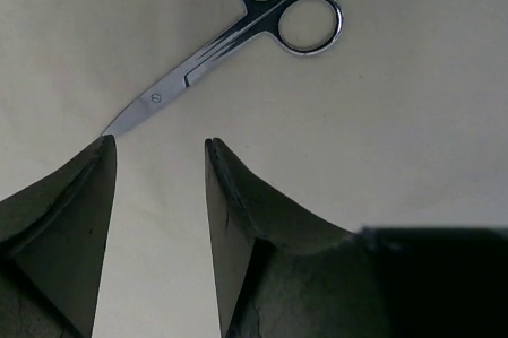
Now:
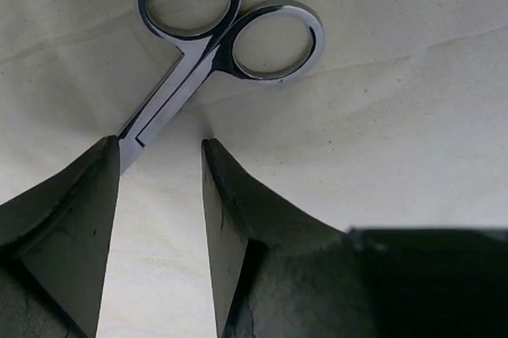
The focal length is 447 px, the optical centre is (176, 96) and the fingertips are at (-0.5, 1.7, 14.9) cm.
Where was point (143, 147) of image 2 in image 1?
[187, 87]
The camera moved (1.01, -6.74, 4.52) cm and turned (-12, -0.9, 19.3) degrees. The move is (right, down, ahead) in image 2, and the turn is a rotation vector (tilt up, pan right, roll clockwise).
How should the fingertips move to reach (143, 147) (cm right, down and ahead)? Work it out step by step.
In image 1: (187, 87)
Lens distortion: small
Corrected for the turn = (187, 87) rotated by (12, 0.9, -19.3) degrees = (175, -11)
Disparity in y = -11 - 147 = -158 px
Pixels from centre = -11 - 96 = -107 px
Depth = (focal length * move down - pixels from centre * move ahead) / disparity = (447 * (-6.74) - (-107) * 4.52) / (-158) = (-3012.78 - (-483.64)) / (-158) = -2529.14 / (-158) = 16.0 cm
Right of the camera = (x - centre x) * depth / focal length = (143 - 176) * 16.0 / 447 = -1.2 cm
Down from the camera = (y - centre y) * depth / focal length = (147 - 96) * 16.0 / 447 = 1.8 cm
From the fingertips = (right, down, depth) - fingertips = (-1.2, 1.8, 16.0) - (-0.5, 1.7, 14.9) = (-0.7, 0.1, 1.1) cm
Is that point where the fingertips would close? maybe
